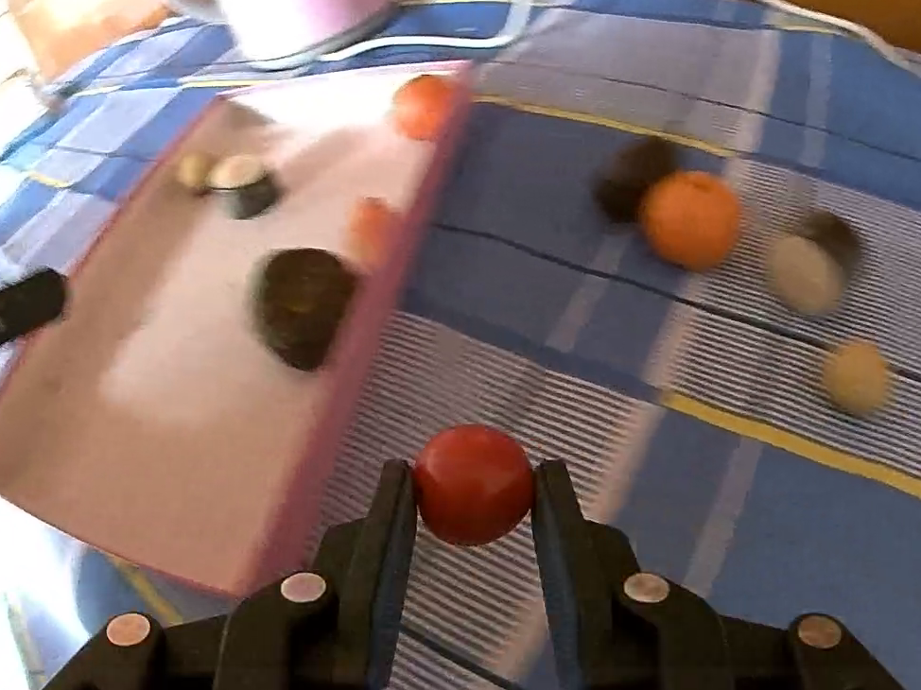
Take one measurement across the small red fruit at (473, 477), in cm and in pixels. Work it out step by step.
Real size ≈ 2.5 cm
Endpoints: (466, 424), (482, 545)
Apparent size = √((482 − 466)² + (545 − 424)²) = 122 px
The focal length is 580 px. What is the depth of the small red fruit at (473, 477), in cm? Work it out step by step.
Distance = focal length × real size ÷ apparent size = 580 × 2.5 ÷ 122 = 11.9 cm
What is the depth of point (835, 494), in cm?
15.5
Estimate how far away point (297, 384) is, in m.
0.217
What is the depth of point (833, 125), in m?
0.275
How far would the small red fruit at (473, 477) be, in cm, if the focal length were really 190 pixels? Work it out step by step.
Distance = focal length × real size ÷ apparent size = 190 × 2.5 ÷ 122 = 3.9 cm
